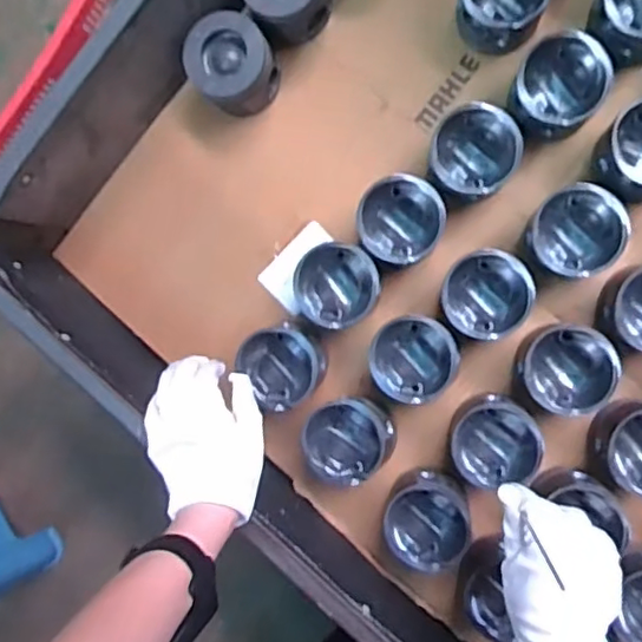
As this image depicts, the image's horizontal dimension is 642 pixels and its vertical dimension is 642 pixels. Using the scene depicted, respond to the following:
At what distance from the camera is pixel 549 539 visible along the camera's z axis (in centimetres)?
53.0

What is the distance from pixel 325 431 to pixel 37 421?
829 mm

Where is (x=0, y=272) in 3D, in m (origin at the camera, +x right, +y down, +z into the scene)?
(-0.313, -0.048, 0.668)

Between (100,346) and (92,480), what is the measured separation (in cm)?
79.2

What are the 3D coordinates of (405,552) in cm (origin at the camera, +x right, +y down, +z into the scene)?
(8.2, 22.4, 66.2)

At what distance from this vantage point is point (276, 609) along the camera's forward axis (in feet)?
3.94

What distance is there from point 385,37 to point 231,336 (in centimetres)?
36.6

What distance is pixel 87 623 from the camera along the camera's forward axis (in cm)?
42.7

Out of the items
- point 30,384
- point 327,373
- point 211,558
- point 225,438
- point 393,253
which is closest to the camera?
point 211,558

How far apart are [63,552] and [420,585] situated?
894 millimetres

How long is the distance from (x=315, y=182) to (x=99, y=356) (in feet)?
0.96

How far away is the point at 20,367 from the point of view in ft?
4.47

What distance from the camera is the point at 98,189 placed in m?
0.79

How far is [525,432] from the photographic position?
2.131 ft

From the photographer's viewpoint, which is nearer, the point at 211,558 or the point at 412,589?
the point at 211,558

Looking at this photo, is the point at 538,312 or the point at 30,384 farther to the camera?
the point at 30,384

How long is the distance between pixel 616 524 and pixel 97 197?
0.65m

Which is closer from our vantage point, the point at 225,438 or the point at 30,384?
the point at 225,438

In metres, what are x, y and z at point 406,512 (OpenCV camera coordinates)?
(0.087, 0.195, 0.694)

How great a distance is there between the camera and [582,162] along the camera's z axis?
0.71 metres

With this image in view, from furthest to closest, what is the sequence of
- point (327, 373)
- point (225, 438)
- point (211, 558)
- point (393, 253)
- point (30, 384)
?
1. point (30, 384)
2. point (327, 373)
3. point (393, 253)
4. point (225, 438)
5. point (211, 558)

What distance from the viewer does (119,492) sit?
4.628 ft

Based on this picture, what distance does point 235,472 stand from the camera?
602 millimetres
